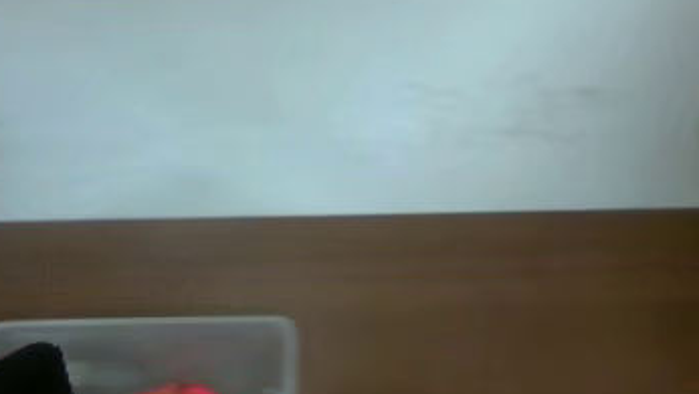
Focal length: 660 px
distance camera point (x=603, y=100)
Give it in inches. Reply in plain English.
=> Point (x=603, y=100) lies at roughly 29.5 inches from the camera.
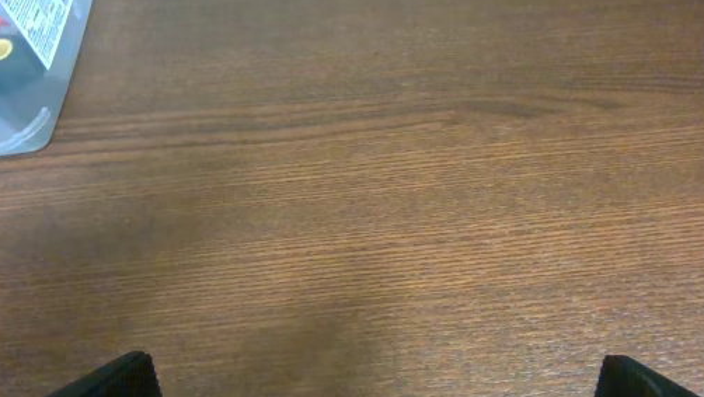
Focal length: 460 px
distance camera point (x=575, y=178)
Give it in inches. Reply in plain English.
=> Point (x=575, y=178) lies at roughly 9.1 inches from the camera.
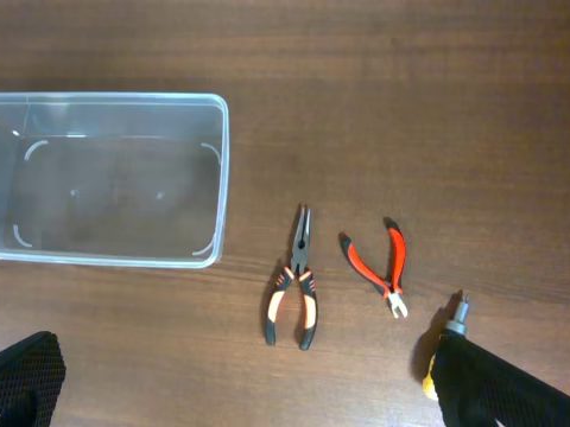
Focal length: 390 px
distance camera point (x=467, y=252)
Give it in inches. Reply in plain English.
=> Point (x=467, y=252) lies at roughly 19.0 inches from the camera.
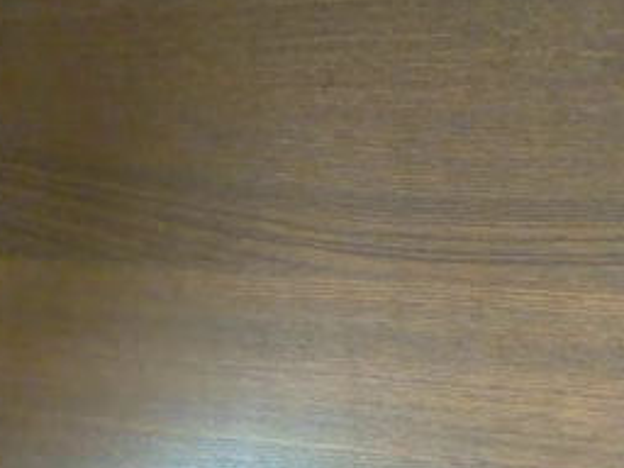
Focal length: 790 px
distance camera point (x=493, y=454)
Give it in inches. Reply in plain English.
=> Point (x=493, y=454) lies at roughly 16.4 inches from the camera.
